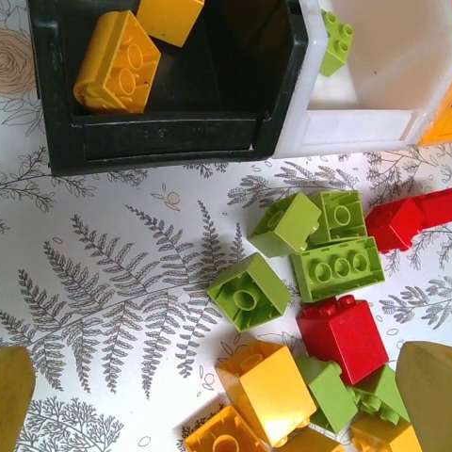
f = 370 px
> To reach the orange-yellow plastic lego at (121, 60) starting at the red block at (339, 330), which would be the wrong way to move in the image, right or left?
right
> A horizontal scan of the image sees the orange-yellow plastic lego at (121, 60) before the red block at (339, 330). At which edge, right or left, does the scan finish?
right
